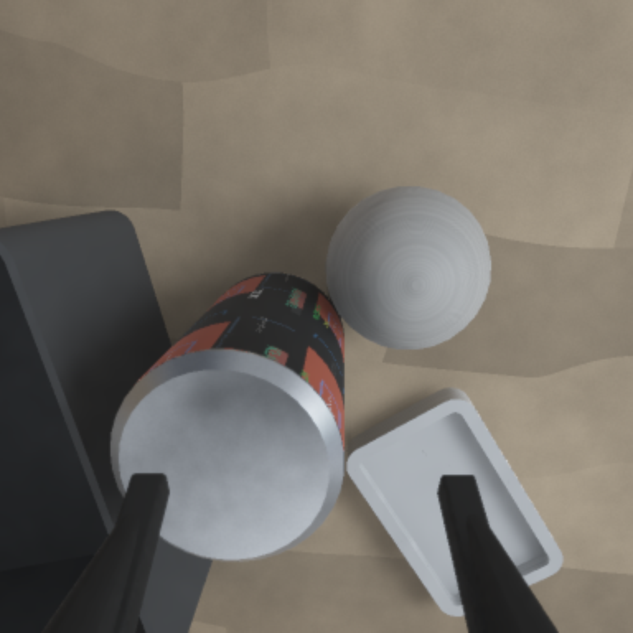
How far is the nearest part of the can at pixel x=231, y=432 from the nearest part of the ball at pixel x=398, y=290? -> About 4 mm.
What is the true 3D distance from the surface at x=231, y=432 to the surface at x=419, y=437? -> About 147 mm.
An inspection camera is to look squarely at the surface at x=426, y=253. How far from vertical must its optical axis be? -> About 22°.
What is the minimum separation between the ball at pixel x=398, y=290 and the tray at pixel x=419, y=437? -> About 39 mm.
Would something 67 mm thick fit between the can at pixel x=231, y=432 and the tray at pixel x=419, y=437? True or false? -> False.
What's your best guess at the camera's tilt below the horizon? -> About 75°.
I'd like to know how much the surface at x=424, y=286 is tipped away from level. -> About 6°.
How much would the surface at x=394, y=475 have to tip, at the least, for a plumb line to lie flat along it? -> About 90°.
